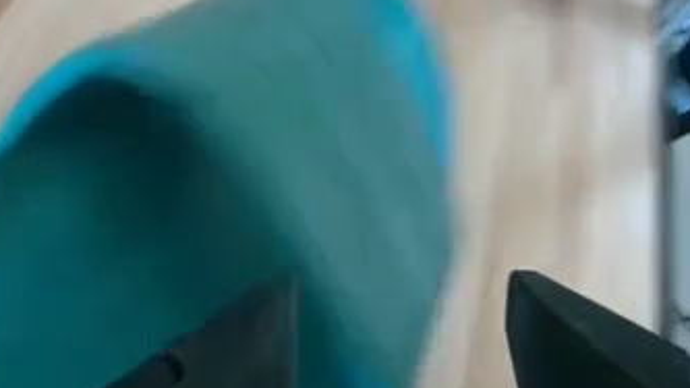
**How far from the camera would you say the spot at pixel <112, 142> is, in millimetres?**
161

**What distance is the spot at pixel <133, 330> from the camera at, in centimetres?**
15.7

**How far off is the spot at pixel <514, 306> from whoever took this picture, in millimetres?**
102

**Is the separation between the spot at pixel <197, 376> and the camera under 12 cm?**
yes

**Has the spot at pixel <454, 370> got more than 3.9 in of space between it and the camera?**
yes

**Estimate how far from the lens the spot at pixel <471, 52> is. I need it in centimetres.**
28.4

